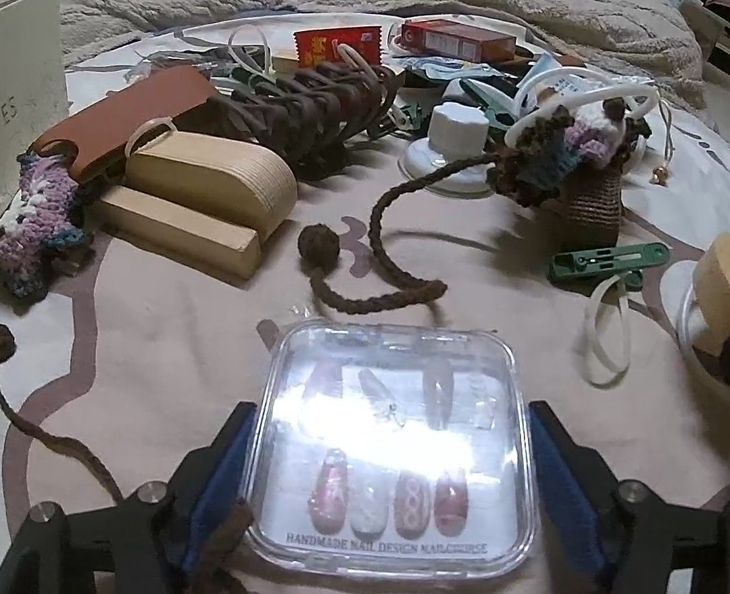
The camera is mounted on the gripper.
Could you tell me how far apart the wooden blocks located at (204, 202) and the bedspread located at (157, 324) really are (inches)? 2.1 inches or so.
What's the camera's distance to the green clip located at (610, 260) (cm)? Somewhere near 14.7 centimetres.
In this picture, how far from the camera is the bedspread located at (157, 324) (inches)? About 5.4 inches from the camera.
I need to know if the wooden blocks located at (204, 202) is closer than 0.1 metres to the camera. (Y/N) N
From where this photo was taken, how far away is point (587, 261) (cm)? It's 14.8 centimetres away.
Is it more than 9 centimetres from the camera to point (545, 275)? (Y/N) Y
